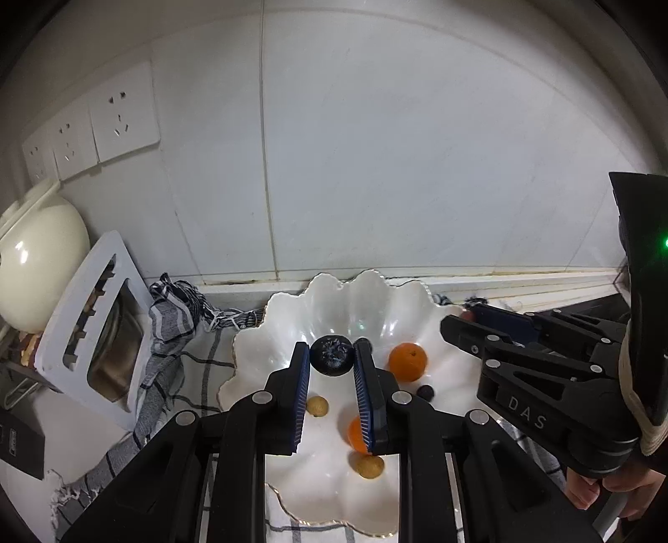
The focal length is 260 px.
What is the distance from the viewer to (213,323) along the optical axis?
0.298 meters

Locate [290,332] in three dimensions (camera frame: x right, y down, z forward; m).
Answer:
(-0.045, 0.054, 0.282)

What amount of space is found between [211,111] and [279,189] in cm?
10.8

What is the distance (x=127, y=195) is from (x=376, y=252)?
0.316m

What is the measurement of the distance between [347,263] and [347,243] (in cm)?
3.2

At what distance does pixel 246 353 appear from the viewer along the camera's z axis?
0.781 ft

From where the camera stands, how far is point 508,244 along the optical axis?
326mm

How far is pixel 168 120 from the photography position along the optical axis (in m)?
0.170

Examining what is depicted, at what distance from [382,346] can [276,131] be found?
10.60 inches

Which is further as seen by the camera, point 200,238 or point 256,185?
point 200,238

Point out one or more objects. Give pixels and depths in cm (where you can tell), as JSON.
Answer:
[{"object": "dark blueberry", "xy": [332, 356], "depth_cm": 11.6}, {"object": "white rack", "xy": [96, 326]}, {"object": "white scalloped bowl", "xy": [267, 318], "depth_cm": 26.7}, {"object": "dark grape", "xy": [426, 392]}, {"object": "cream pot", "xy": [38, 255]}, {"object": "orange kumquat", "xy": [408, 361], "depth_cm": 26.2}]

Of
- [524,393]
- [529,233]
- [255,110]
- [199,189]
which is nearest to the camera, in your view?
[524,393]

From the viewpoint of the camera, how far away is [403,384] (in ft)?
0.892

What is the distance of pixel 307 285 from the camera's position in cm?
33.4

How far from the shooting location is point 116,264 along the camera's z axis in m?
0.215

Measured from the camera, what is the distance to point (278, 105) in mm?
184

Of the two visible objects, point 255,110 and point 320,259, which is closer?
point 255,110

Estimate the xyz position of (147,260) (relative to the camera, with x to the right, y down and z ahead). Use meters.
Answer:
(-0.248, -0.032, 0.282)
